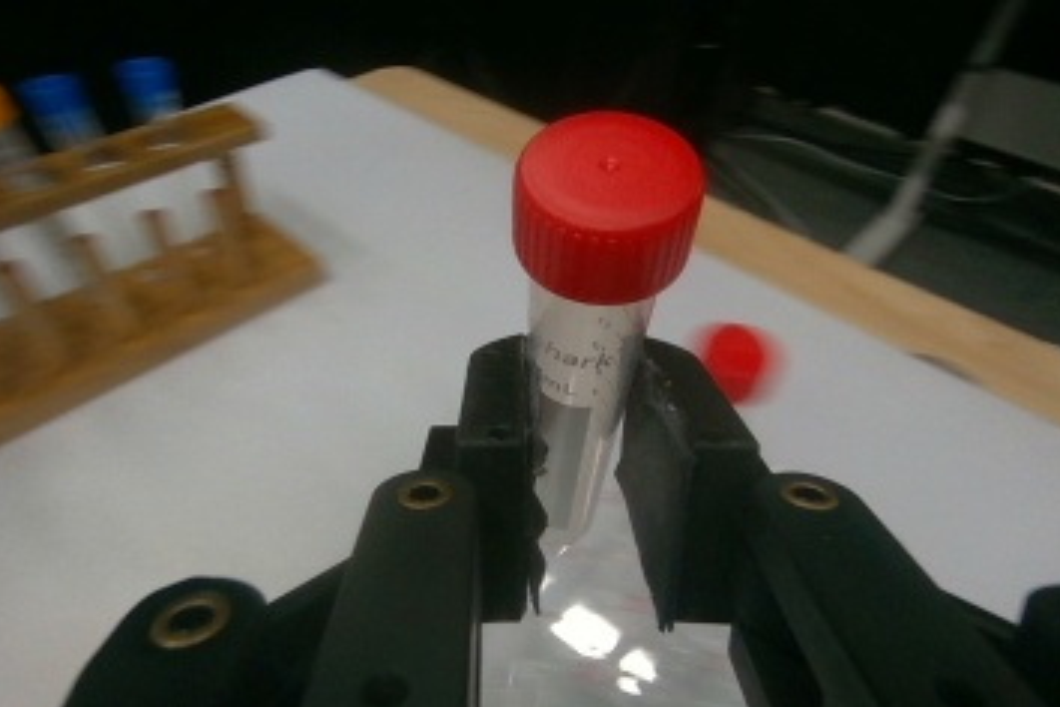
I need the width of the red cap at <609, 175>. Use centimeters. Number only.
1.7
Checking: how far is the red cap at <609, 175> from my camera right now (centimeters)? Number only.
5.9
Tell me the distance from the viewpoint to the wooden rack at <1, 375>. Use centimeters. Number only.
29.5
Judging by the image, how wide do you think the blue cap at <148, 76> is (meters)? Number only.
0.022
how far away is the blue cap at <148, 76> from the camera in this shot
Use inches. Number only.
11.2
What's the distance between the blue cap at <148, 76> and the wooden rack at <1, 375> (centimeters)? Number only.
15.1
